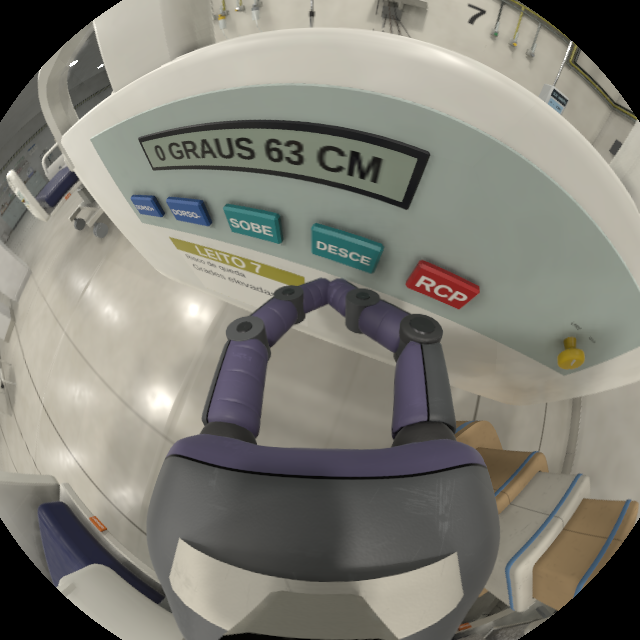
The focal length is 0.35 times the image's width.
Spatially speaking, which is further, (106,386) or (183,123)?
(106,386)

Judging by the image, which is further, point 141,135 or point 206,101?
point 141,135

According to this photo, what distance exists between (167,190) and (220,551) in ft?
0.798

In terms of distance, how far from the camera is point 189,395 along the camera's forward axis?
0.782 m

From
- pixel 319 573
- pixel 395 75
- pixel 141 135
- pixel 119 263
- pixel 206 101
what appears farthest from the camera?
pixel 119 263

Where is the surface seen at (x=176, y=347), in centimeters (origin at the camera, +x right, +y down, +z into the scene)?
(-63.1, 12.1, 85.5)

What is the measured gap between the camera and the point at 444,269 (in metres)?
0.132

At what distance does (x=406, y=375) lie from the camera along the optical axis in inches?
2.80

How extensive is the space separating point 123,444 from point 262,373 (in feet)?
3.955

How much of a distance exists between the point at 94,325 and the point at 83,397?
430 millimetres

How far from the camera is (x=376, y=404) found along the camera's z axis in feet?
2.627

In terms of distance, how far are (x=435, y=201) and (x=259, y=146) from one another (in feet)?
0.328

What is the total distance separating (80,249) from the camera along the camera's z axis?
110.7 cm

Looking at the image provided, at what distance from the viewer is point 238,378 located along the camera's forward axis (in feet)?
0.232

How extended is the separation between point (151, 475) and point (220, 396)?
43.77 inches

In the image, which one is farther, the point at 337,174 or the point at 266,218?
the point at 266,218

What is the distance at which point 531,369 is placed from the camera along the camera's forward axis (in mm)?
190

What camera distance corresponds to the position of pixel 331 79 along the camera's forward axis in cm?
5.7

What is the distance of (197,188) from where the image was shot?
0.145 metres

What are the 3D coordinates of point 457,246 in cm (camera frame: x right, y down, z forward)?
(8.2, -4.4, 11.4)

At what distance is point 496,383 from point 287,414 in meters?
0.692

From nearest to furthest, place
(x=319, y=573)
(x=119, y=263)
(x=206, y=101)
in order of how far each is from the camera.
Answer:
(x=319, y=573)
(x=206, y=101)
(x=119, y=263)

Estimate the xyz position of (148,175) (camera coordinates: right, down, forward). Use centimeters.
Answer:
(-16.1, -13.5, 13.8)
